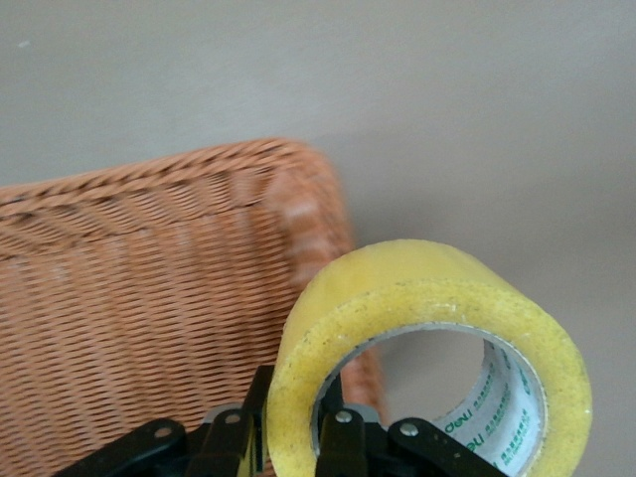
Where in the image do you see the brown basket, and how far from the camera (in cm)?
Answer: 149,299, 27.1 cm
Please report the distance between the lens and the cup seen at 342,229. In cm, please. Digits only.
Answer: no cup in view
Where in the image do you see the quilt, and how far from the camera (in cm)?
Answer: can't see any quilt
